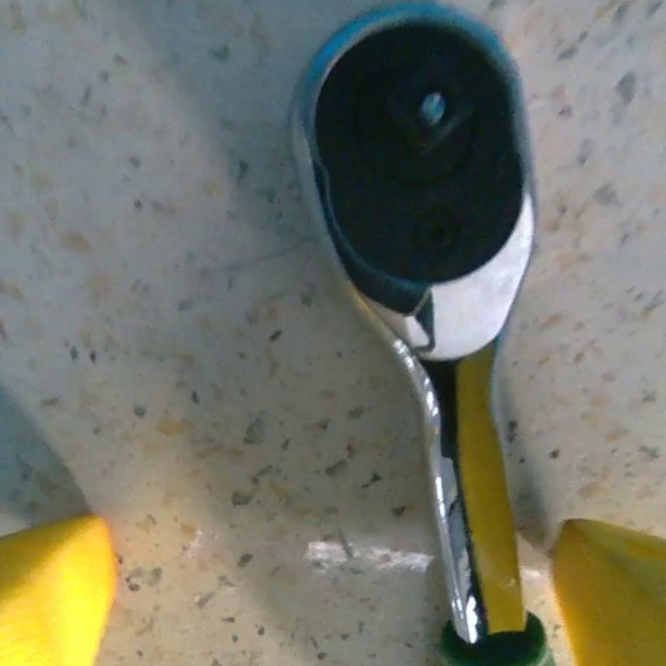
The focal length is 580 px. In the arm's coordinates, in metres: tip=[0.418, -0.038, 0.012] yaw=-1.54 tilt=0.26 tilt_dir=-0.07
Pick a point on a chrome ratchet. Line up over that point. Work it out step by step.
Chrome ratchet: at (418, 146)
Going straight down, the gripper lands at: (331, 548)
Gap right in the picture ~ 0.010 m
Gap up in the picture ~ 0.060 m
Picture right, in the arm's axes = (cos(yaw), sin(yaw)) = (cos(-1.54), sin(-1.54)) = (0.031, -1.000)
Picture up, in the arm's axes = (-sin(yaw), cos(yaw)) = (1.000, 0.031)
Move = gap right * picture right + gap up * picture up = 0.010 * (0.031, -1.000) + 0.060 * (1.000, 0.031) = (0.060, -0.008) m
New position = tip + move = (0.418, -0.038) + (0.060, -0.008) = (0.478, -0.046) m
Distance to move = sqrt(0.060**2 + (-0.008)**2) = 0.061 m
Lined up before the move (within 0.02 m)? 0.061 >= 0.02, so no
